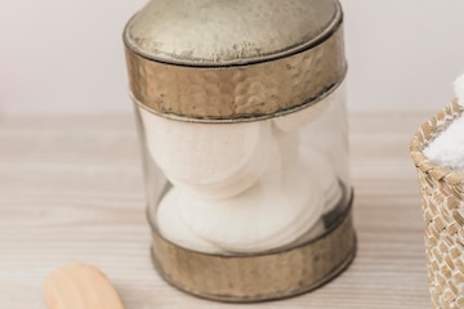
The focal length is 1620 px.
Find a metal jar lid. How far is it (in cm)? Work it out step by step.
Position in the image: (235, 44)
Edges: (126, 57), (340, 31)
Size in the image = √((340 − 126)² + (57 − 31)²) = 216 px
Real size ≈ 8.9 cm
Depth = focal length × real size ÷ size in the image = 1620 × 8.9 ÷ 216 = 66.8 cm
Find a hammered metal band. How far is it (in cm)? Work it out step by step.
Position in the image: (239, 84)
Edges: (133, 94), (344, 74)
Size in the image = √((344 − 133)² + (94 − 74)²) = 212 px
Real size ≈ 8.7 cm
Depth = focal length × real size ÷ size in the image = 1620 × 8.7 ÷ 212 = 66.5 cm
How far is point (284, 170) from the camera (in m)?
0.702
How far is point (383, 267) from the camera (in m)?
0.739
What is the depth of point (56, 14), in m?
0.896
